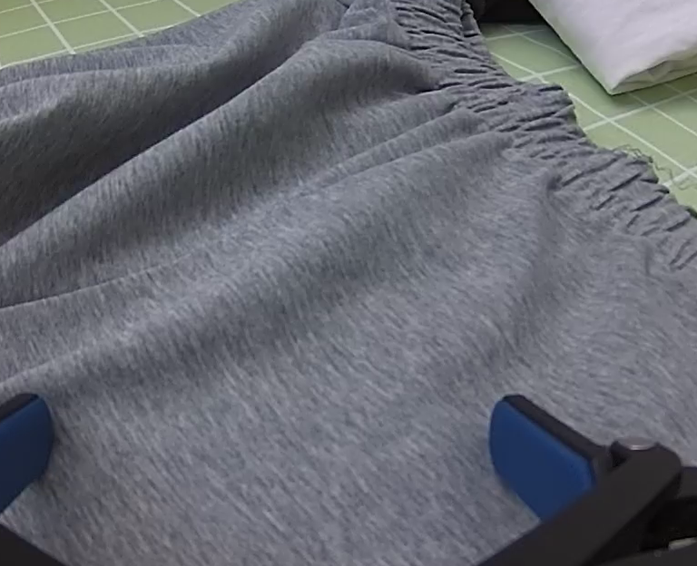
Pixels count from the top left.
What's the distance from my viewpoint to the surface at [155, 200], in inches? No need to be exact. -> ~6 inches
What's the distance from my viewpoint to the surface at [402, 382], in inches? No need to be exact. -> ~6 inches
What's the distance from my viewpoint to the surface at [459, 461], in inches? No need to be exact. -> ~5 inches
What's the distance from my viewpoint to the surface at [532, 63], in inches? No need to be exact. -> ~13 inches
